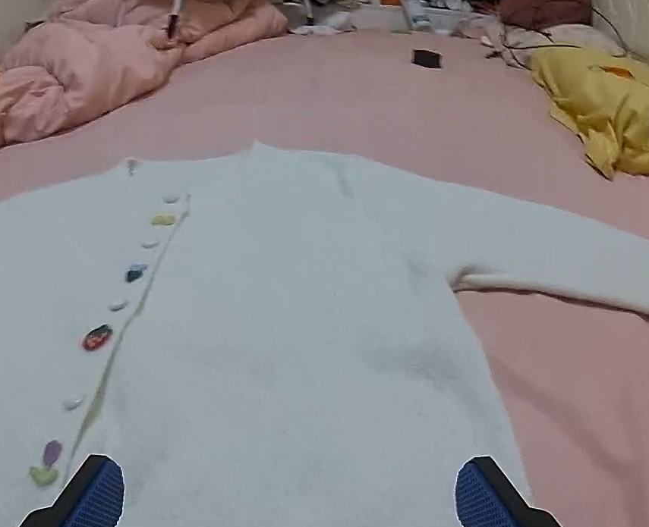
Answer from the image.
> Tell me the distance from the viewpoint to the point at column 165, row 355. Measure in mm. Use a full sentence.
The distance between the lens and the point at column 165, row 355 is 274 mm.
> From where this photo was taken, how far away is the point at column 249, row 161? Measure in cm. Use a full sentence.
The distance from the camera to the point at column 249, row 161 is 51.3 cm.
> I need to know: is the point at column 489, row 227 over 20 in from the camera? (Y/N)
N
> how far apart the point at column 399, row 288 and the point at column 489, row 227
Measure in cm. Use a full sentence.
The Euclidean distance from the point at column 399, row 288 to the point at column 489, row 227 measures 12.6 cm.
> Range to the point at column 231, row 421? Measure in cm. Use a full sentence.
Measured from the camera, the point at column 231, row 421 is 23.7 cm away.
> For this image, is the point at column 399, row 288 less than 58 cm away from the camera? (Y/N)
Y
